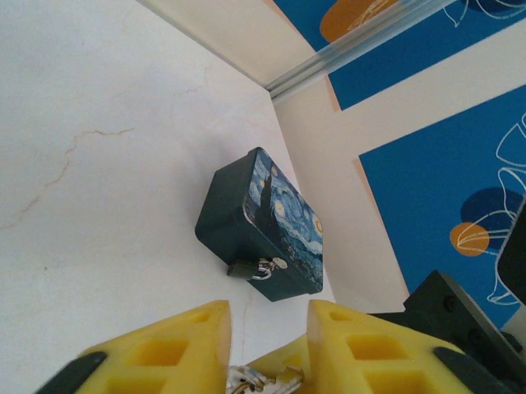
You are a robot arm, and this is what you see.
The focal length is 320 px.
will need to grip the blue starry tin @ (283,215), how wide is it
roughly 0.204m

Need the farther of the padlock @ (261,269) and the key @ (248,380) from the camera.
the padlock

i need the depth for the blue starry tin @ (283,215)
roughly 0.408m

